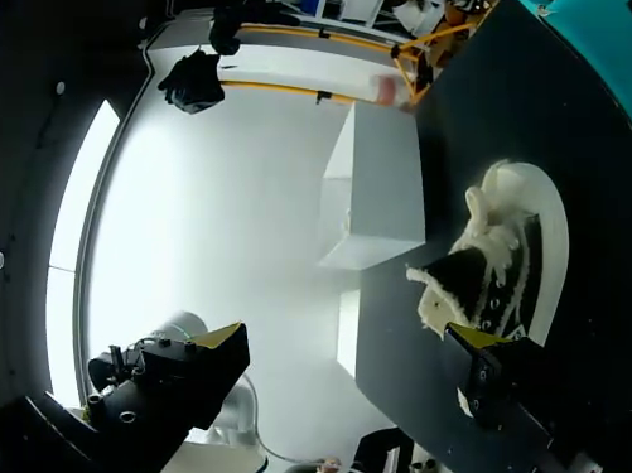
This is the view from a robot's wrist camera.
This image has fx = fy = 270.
From this vantage point, how far off is the shoe located at (x=510, y=252)?
About 17.3 cm.
Tell me how far into the scene point (x=366, y=211) sits, measured from the camera.
About 43.7 cm.
Of point (x=553, y=305) and point (x=444, y=104), which one is farther from the camera?
Point (x=444, y=104).
Is point (x=372, y=86) more distant from the camera than 350 cm?
No.
Of point (x=191, y=157) and point (x=543, y=303), which has the smaller depth?
Point (x=543, y=303).
